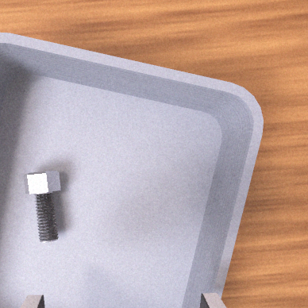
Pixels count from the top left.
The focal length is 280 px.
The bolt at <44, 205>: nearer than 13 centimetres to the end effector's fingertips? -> yes
